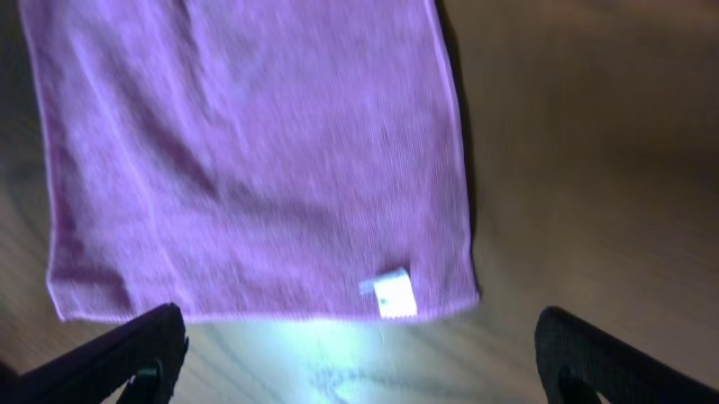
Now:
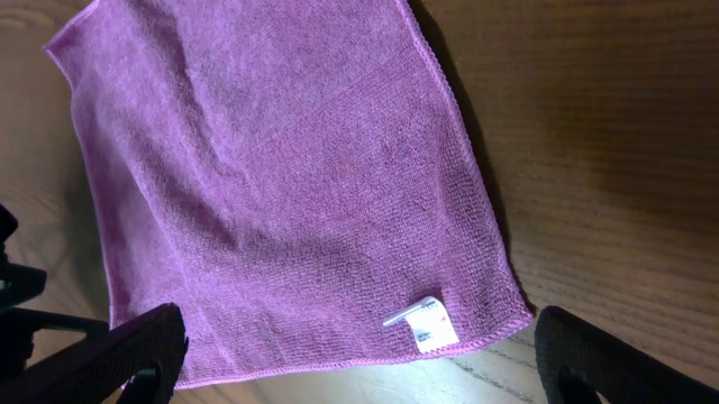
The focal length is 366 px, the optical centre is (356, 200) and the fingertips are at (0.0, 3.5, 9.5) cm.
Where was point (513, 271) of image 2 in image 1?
[472, 258]
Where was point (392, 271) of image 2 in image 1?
[370, 242]
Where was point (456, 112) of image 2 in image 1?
[457, 118]
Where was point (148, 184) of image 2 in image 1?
[121, 111]
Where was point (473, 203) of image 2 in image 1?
[455, 199]
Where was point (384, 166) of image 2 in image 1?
[380, 148]
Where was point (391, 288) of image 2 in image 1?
[366, 257]
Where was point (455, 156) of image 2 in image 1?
[448, 155]
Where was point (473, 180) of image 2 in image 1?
[459, 179]
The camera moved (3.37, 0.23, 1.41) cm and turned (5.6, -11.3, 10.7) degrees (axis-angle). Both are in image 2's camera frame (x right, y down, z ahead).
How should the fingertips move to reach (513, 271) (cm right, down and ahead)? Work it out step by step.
Same point in image 1: (472, 258)
Lens distortion: small
Corrected for the turn = (472, 258) rotated by (-5.6, 11.3, -10.7) degrees = (574, 270)
Disparity in x = 574 - 513 = 61 px
Pixels from centre = 574 - 356 = 218 px
Depth = (focal length · move right - pixels from centre · move ahead) / disparity = (366 · 3.37 - 218 · 1.41) / 61 = (1233.42 - 307.38) / 61 = 926.04 / 61 = 15.2 cm
Right of the camera = (x - centre x) · depth / focal length = (513 - 356) · 15.2 / 366 = 6.5 cm
Down from the camera = (y - centre y) · depth / focal length = (271 - 200) · 15.2 / 366 = 2.9 cm
From the fingertips = (right, down, depth) - fingertips = (6.5, 2.9, 15.2) - (0.0, 3.5, 9.5) = (6.5, -0.6, 5.7) cm
If I closed now, would that point be between the fingertips? no
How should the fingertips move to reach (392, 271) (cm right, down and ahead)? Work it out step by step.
Same point in image 1: (370, 242)
Lens distortion: small
Corrected for the turn = (370, 242) rotated by (-5.6, 11.3, -10.7) degrees = (456, 270)
Disparity in x = 456 - 392 = 64 px
Pixels from centre = 456 - 356 = 100 px
Depth = (focal length · move right - pixels from centre · move ahead) / disparity = (366 · 3.37 - 100 · 1.41) / 64 = (1233.42 - 141) / 64 = 1092.42 / 64 = 17.1 cm
Right of the camera = (x - centre x) · depth / focal length = (392 - 356) · 17.1 / 366 = 1.7 cm
Down from the camera = (y - centre y) · depth / focal length = (271 - 200) · 17.1 / 366 = 3.3 cm
From the fingertips = (right, down, depth) - fingertips = (1.7, 3.3, 17.1) - (0.0, 3.5, 9.5) = (1.7, -0.2, 7.6) cm
If I closed now, would that point be between the fingertips? no
